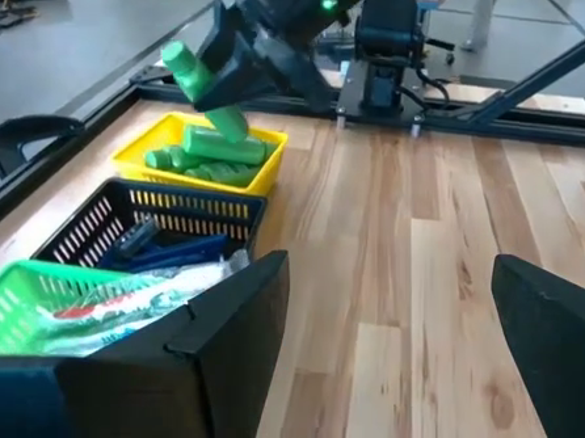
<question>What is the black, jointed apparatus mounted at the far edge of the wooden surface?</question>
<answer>It appears to be a robotic arm.</answer>
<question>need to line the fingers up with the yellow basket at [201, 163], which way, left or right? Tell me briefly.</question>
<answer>The yellow basket at [201, 163] is positioned to the gripper's left.</answer>
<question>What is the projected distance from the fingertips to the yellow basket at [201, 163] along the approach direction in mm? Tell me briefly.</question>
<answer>The gripper's remaining advance to be level with the yellow basket at [201, 163] is 328 mm.</answer>
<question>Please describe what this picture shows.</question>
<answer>A wooden work surface holds a row of coloured baskets containing various items, with a dark robotic arm holding a green object near the far end and black gripper fingers in the foreground.</answer>
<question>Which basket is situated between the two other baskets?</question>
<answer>The black basket</answer>
